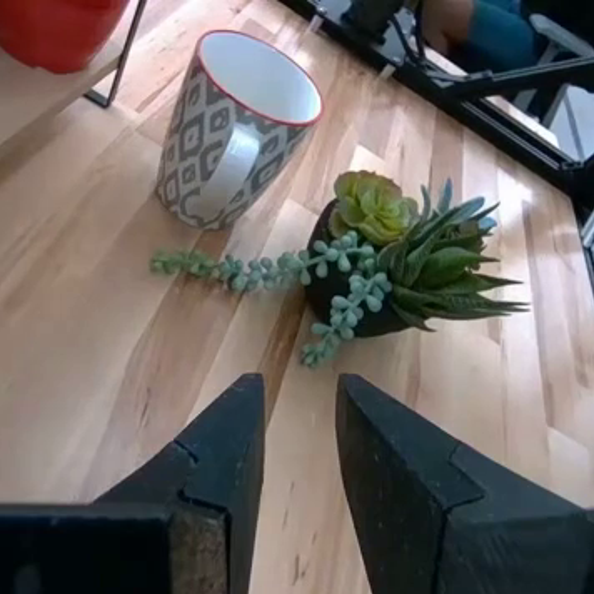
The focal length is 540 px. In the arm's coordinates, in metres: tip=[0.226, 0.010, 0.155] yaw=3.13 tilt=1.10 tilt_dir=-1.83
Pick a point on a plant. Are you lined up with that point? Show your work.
Plant: pixel (374, 211)
Spot straight below the gripper: (112, 581)
Error right in the picture ≈ 0.113 m
Error up in the picture ≈ 0.210 m
Picture right, in the arm's axes = (cos(yaw), sin(yaw)) = (cos(3.13), sin(3.13)) = (-1.000, 0.012)
Picture up, in the arm's axes = (-sin(yaw), cos(yaw)) = (-0.012, -1.000)
Move = error right × picture right + error up × picture up = 0.113 × (-1.000, 0.012) + 0.210 × (-0.012, -1.000) = (-0.116, -0.209) m
Target = tip + move = (0.226, 0.010) + (-0.116, -0.209) = (0.110, -0.199) m
Length of the move = √((-0.116)² + (-0.209)²) = 0.239 m
Lined up (within 0.02 m)? 0.239 ≥ 0.02, so no
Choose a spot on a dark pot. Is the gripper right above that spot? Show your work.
Dark pot: pixel (377, 324)
Spot straight below the gripper: (112, 581)
Error right in the picture ≈ 0.130 m
Error up in the picture ≈ 0.151 m
Picture right, in the arm's axes = (cos(yaw), sin(yaw)) = (cos(3.13), sin(3.13)) = (-1.000, 0.012)
Picture up, in the arm's axes = (-sin(yaw), cos(yaw)) = (-0.012, -1.000)
Move = error right × picture right + error up × picture up = 0.130 × (-1.000, 0.012) + 0.151 × (-0.012, -1.000) = (-0.132, -0.149) m
Target = tip + move = (0.226, 0.010) + (-0.132, -0.149) = (0.094, -0.139) m
Length of the move = √((-0.132)² + (-0.149)²) = 0.199 m
Lined up (within 0.02 m)? 0.199 ≥ 0.02, so no
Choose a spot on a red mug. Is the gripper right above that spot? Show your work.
Red mug: pixel (50, 32)
Spot straight below the gripper: (112, 581)
Error right in the picture ≈ -0.100 m
Error up in the picture ≈ 0.263 m
Picture right, in the arm's axes = (cos(yaw), sin(yaw)) = (cos(3.13), sin(3.13)) = (-1.000, 0.012)
Picture up, in the arm's axes = (-sin(yaw), cos(yaw)) = (-0.012, -1.000)
Move = error right × picture right + error up × picture up = -0.100 × (-1.000, 0.012) + 0.263 × (-0.012, -1.000) = (0.097, -0.264) m
Target = tip + move = (0.226, 0.010) + (0.097, -0.264) = (0.323, -0.254) m
Length of the move = √(0.097² + (-0.264)²) = 0.281 m
Lined up (within 0.02 m)? 0.281 ≥ 0.02, so no
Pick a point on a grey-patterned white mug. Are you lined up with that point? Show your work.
Grey-patterned white mug: pixel (207, 192)
Spot straight below the gripper: (112, 581)
Error right in the picture ≈ 0.010 m
Error up in the picture ≈ 0.201 m
Picture right, in the arm's axes = (cos(yaw), sin(yaw)) = (cos(3.13), sin(3.13)) = (-1.000, 0.012)
Picture up, in the arm's axes = (-sin(yaw), cos(yaw)) = (-0.012, -1.000)
Move = error right × picture right + error up × picture up = 0.010 × (-1.000, 0.012) + 0.201 × (-0.012, -1.000) = (-0.012, -0.201) m
Target = tip + move = (0.226, 0.010) + (-0.012, -0.201) = (0.214, -0.191) m
Length of the move = √((-0.012)² + (-0.201)²) = 0.201 m
Lined up (within 0.02 m)? 0.201 ≥ 0.02, so no
